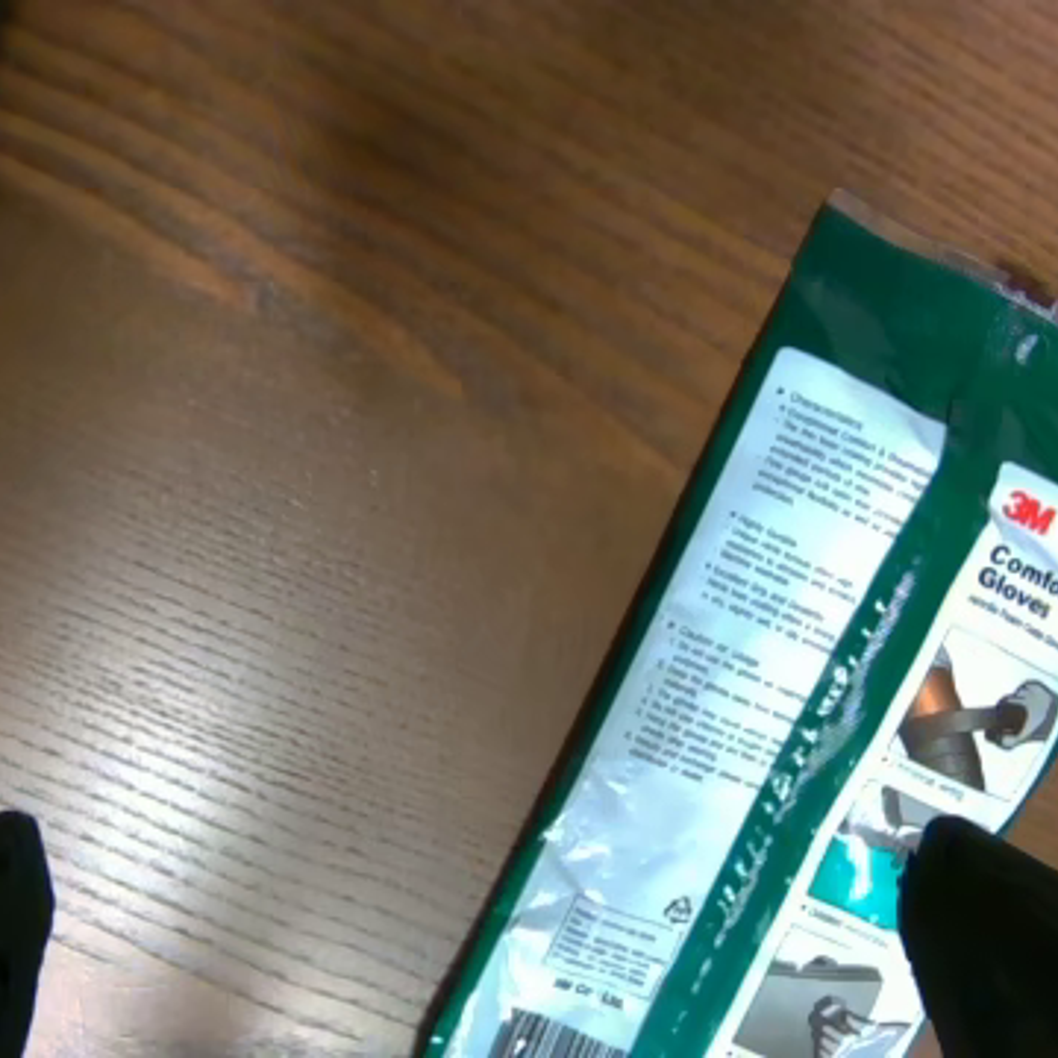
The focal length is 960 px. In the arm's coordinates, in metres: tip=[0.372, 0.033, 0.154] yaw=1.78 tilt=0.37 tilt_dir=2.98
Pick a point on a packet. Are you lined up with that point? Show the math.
Packet: pixel (947, 489)
Going straight down, the gripper lands at: (379, 590)
Error right in the image ~ 0.154 m
Error up in the image ~ 0.029 m
Image right, in the arm's axes = (cos(yaw), sin(yaw)) = (cos(1.78), sin(1.78)) = (-0.208, 0.978)
Image up, in the arm's axes = (-sin(yaw), cos(yaw)) = (-0.978, -0.208)
Move = error right * image right + error up * image up = 0.154 * (-0.208, 0.978) + 0.029 * (-0.978, -0.208) = (-0.060, 0.145) m
New position = tip + move = (0.372, 0.033) + (-0.060, 0.145) = (0.312, 0.178) m
Length of the move = sqrt((-0.060)**2 + 0.145**2) = 0.157 m
Lined up (within 0.02 m)? 0.157 >= 0.02, so no
